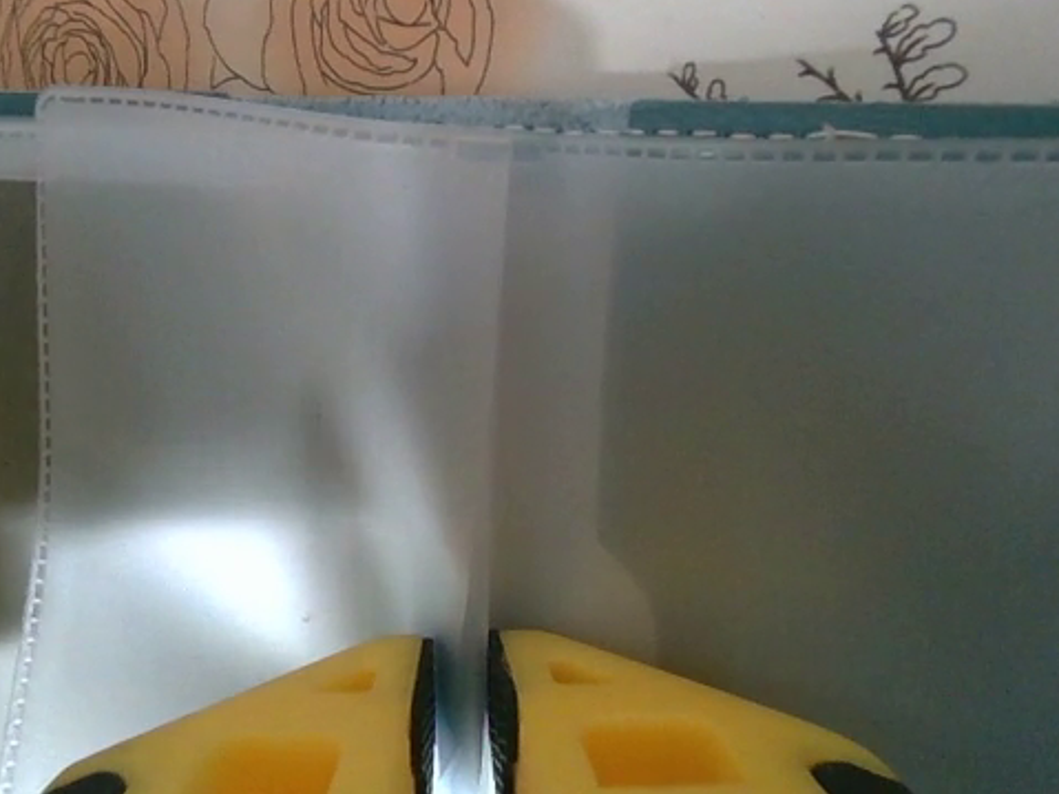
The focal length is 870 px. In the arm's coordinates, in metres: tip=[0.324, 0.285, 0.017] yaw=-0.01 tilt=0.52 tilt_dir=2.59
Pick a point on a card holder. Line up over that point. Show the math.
Card holder: at (845, 113)
Spot straight below the gripper: (464, 671)
Error right in the image ≈ 0.034 m
Error up in the image ≈ 0.056 m
Image right, in the arm's axes = (cos(yaw), sin(yaw)) = (cos(-0.01), sin(-0.01)) = (1.000, -0.010)
Image up, in the arm's axes = (-sin(yaw), cos(yaw)) = (0.010, 1.000)
Move = error right * image right + error up * image up = 0.034 * (1.000, -0.010) + 0.056 * (0.010, 1.000) = (0.035, 0.056) m
New position = tip + move = (0.324, 0.285) + (0.035, 0.056) = (0.359, 0.341) m
Distance to move = sqrt(0.035^2 + 0.056^2) = 0.066 m
Already lined up (within 0.02 m)? 0.066 >= 0.02, so no
